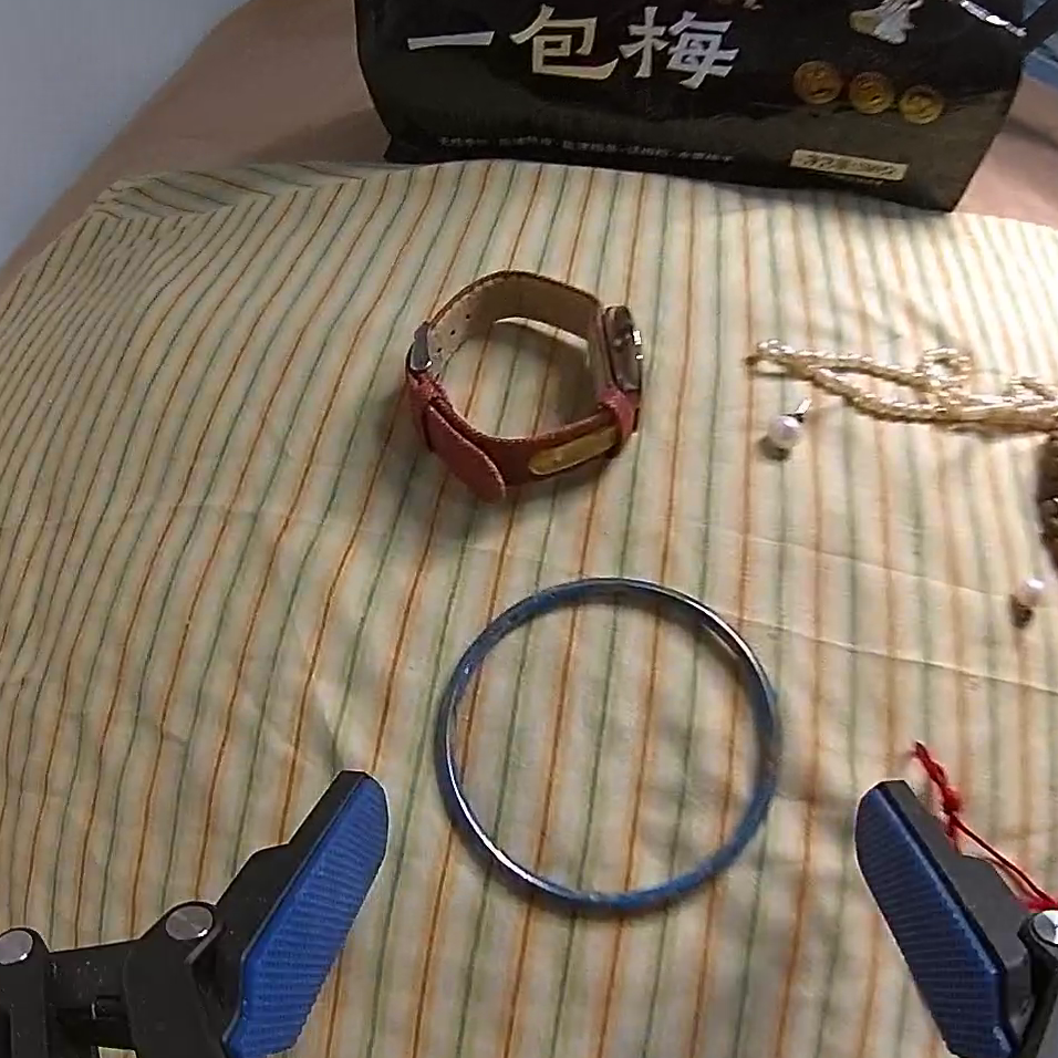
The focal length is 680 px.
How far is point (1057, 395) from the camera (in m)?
0.185
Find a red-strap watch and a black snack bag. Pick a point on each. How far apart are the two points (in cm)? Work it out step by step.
Red-strap watch: pixel (491, 465), depth ≈ 14.7 cm
Black snack bag: pixel (792, 45), depth ≈ 17.0 cm
Difference in the image plane ≈ 18.3 cm
Depth difference = 17.0 - 14.7 = 2.3 cm
Distance = √(difference in the image plane² + depth difference²) = √(18.3² + 2.3²) = 18.4 cm
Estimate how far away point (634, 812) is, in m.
0.135
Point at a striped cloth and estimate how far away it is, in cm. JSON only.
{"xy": [178, 576], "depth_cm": 14.7}
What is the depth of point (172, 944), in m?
0.064
